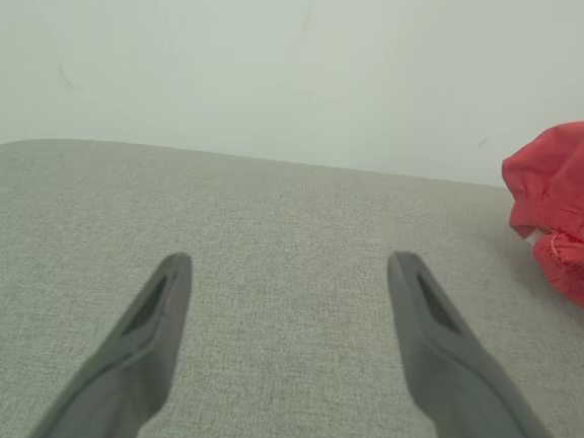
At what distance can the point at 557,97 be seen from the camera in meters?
0.667

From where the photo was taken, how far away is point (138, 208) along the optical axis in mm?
376

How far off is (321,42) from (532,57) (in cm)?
27.6

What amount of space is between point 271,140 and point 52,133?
31.8 centimetres

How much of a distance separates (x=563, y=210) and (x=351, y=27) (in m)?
0.424

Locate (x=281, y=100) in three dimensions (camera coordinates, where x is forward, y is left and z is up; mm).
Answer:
(678, 13, 161)

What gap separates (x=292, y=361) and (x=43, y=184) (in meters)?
0.282

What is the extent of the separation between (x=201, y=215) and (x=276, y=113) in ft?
1.143

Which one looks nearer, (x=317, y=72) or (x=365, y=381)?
(x=365, y=381)

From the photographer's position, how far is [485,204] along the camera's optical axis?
1.503ft

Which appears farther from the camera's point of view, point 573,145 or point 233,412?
point 573,145

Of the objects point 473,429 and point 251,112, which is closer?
point 473,429

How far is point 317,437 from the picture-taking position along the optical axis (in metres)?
0.217

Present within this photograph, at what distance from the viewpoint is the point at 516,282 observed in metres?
0.333

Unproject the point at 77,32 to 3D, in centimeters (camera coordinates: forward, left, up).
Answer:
(65.1, 28.2, 24.5)

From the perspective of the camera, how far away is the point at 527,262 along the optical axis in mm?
361

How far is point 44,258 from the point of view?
30.9cm

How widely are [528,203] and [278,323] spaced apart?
0.190 meters

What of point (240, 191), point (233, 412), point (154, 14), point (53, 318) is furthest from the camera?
point (154, 14)

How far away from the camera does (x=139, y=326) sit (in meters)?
0.085

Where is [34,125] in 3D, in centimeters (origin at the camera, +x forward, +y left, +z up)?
(70.1, 36.9, 13.5)

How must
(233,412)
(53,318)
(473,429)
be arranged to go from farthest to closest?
(53,318) → (233,412) → (473,429)

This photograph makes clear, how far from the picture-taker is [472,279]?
329mm
